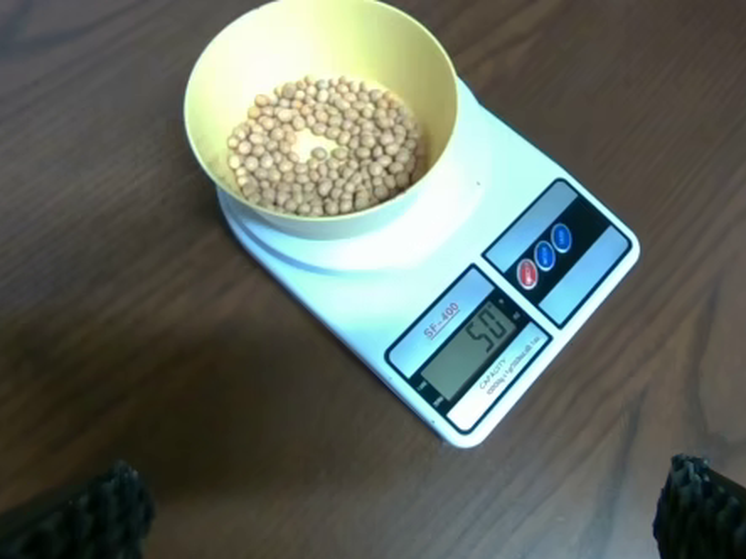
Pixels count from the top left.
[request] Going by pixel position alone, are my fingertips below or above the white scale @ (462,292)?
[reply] The fingertips appear below the white scale @ (462,292) in the photo.
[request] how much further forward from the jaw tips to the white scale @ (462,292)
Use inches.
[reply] 7.0 in from the fingertips.
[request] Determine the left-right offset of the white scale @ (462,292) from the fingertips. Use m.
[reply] Probably 0.027 m to the right.
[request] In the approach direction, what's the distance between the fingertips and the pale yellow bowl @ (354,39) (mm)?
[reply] 237 mm from the fingertips.
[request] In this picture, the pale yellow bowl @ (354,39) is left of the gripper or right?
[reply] Confirmed: left.
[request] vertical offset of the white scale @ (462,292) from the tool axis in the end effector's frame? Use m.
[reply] The up/down move of the end effector in its own frame that lines it up with the white scale @ (462,292) is 0.043 m down.
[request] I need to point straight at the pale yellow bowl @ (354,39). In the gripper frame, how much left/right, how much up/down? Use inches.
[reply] It's 1.1 in to the left and 2.8 in up.
